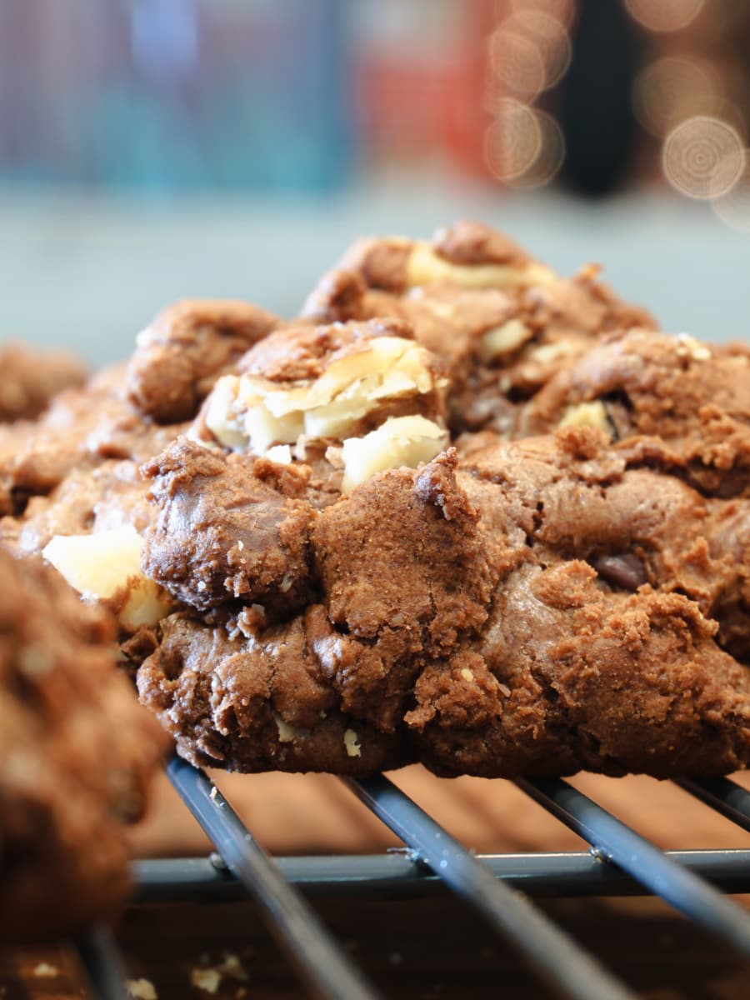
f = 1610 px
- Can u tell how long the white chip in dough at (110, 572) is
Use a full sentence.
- The physical length of the white chip in dough at (110, 572) comes to roughly 14 mm.
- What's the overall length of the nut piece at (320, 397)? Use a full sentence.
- At full length, the nut piece at (320, 397) measures close to 24 mm.
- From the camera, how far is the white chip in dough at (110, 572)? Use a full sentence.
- The white chip in dough at (110, 572) sits 159 mm from the camera.
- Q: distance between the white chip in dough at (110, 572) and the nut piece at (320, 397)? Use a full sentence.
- Measured in 3D, the distance from the white chip in dough at (110, 572) to the nut piece at (320, 397) is 28 mm.
